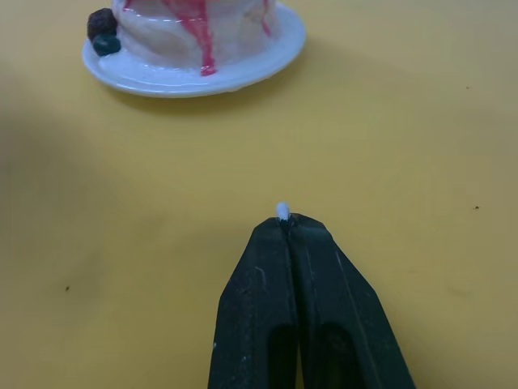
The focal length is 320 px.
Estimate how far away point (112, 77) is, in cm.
15.0
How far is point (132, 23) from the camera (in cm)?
14.3
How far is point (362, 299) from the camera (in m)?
0.064
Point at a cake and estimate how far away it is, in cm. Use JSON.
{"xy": [198, 36], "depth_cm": 13.8}
